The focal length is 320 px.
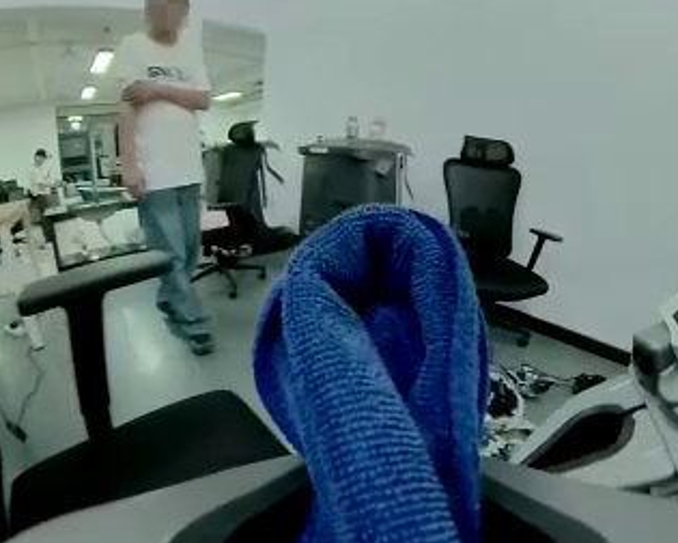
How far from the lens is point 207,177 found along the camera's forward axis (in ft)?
9.78

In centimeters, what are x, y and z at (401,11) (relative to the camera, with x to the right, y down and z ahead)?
(40.7, -193.7, 204.0)

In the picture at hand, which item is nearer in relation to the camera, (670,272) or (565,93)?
(670,272)

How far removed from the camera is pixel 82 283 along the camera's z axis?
1.381 feet

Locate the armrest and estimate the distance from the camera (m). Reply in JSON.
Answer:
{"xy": [110, 281], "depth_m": 0.447}

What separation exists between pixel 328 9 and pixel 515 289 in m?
2.84

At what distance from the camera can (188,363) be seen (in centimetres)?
154.4

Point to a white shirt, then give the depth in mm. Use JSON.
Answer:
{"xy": [164, 78], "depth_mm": 1329}

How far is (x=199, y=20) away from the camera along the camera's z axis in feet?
8.93

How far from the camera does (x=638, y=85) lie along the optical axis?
116.5cm

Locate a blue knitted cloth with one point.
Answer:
[382, 399]

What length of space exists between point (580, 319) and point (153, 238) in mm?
2423

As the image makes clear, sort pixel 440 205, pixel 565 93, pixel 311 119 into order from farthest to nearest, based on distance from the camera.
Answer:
pixel 311 119 → pixel 440 205 → pixel 565 93

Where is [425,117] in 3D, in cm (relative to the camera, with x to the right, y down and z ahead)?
(58.3, -109.4, 212.6)

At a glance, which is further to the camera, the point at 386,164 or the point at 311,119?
the point at 311,119

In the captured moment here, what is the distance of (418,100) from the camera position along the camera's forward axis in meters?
2.13

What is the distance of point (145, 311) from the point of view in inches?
79.46

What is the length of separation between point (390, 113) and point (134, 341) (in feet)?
7.51

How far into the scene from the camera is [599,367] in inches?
57.23

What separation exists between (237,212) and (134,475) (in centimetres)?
193.2
